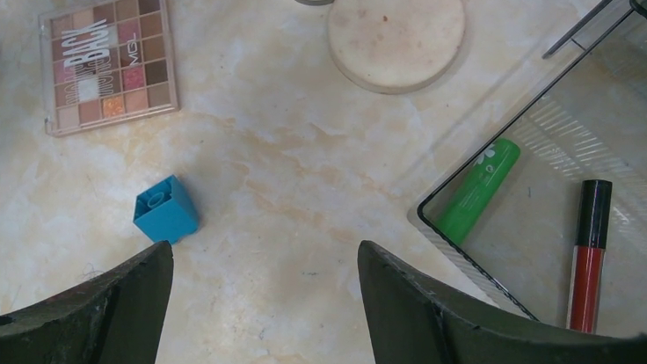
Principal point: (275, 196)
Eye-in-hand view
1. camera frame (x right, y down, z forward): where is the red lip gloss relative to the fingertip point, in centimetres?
(17.9, 1.0, 6.0)
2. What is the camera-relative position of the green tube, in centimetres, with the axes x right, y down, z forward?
(11.8, -0.4, 21.9)
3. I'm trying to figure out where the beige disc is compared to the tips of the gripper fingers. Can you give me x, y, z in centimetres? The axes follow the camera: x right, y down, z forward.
(8.2, -12.8, 9.8)
